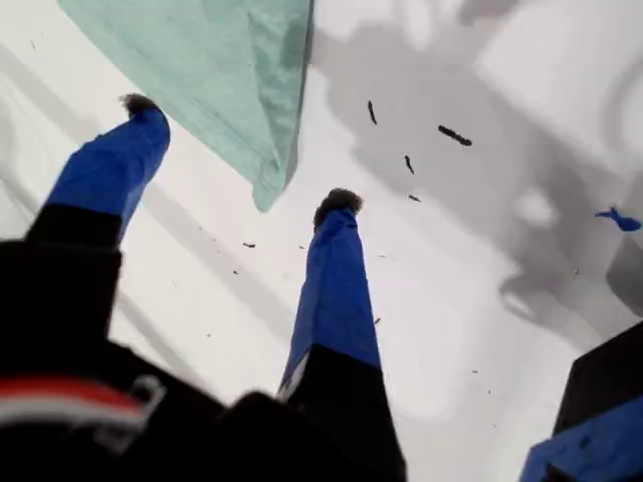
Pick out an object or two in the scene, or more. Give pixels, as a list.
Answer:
- tshirt (211, 59)

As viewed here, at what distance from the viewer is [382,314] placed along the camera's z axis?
25.9 cm
